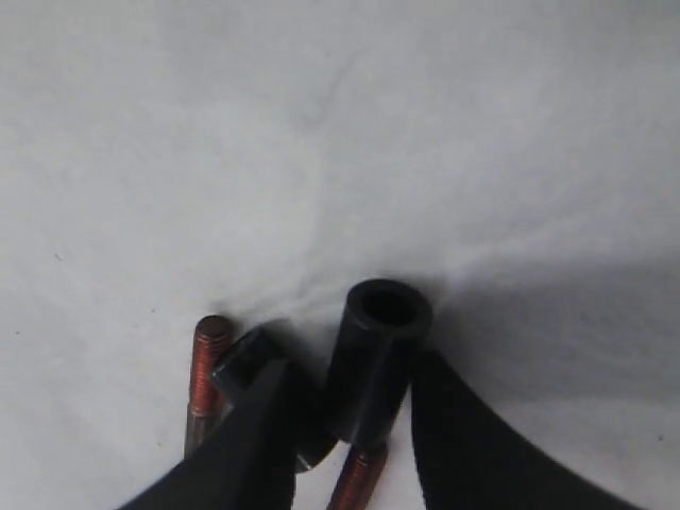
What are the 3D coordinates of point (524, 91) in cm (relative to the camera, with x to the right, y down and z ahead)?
(2.9, -2.3, 8.5)

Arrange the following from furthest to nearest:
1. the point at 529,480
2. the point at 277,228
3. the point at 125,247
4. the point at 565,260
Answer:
1. the point at 125,247
2. the point at 277,228
3. the point at 565,260
4. the point at 529,480

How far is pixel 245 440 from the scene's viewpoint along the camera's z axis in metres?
0.084

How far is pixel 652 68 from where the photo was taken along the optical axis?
77 millimetres

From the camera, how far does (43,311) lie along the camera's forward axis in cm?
17.1

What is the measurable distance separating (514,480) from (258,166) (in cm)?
7.5

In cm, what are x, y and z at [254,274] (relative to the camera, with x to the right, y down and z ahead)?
(-2.2, 1.0, 12.6)

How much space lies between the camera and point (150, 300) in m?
0.146

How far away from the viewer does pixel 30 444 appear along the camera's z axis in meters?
0.220

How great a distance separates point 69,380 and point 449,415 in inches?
5.83

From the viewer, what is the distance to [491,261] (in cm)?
10.0

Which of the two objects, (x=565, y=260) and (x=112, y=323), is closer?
(x=565, y=260)

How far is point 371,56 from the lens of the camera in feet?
0.304

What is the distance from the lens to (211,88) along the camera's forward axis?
109 millimetres

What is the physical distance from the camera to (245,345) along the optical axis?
0.411 feet

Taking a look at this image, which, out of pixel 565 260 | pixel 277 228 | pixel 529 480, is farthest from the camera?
pixel 277 228

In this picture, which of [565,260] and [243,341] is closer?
[565,260]

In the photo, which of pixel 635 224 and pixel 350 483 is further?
pixel 350 483

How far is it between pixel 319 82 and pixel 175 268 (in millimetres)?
66

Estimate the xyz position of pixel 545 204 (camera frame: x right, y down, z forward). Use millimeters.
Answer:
(34, -5, 91)

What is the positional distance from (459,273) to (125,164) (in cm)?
8.4

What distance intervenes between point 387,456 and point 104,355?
0.314 feet
